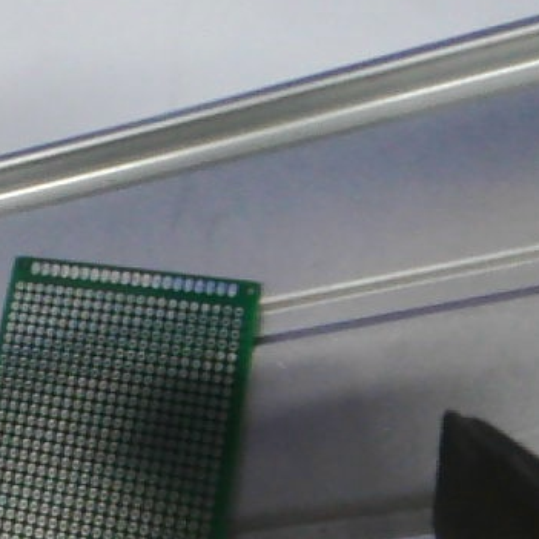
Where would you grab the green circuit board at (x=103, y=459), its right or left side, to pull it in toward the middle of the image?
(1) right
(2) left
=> 1
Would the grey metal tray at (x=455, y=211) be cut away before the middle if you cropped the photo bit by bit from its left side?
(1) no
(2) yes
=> 1
